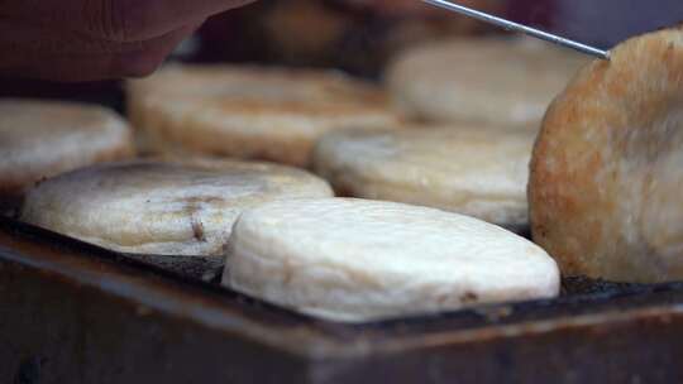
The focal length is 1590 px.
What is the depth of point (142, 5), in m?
0.49
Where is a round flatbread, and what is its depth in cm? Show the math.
Position in the image: (380, 259)
Endpoints: (230, 252), (557, 269)
Span in the image = sqrt((557 - 230)^2 + (269 - 252)^2) = 327 px
Real span: about 9.3 cm
Depth = focal length * real span / span in the image = 1590 * 9.3 / 327 = 45.2 cm
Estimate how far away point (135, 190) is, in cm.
55.6
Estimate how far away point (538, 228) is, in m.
0.54
